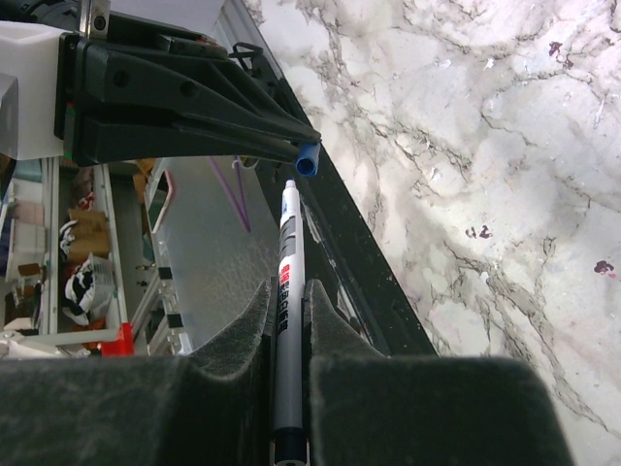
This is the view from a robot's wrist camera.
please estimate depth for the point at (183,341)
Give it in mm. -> Roughly 710 mm.
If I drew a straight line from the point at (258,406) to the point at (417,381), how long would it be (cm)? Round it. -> Somewhere around 5 cm.
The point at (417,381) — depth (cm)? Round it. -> It's about 3 cm away.
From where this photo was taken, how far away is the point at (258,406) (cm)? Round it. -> I'd estimate 8 cm.
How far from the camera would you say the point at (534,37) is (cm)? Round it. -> Looks like 27 cm.
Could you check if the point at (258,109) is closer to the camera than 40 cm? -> yes
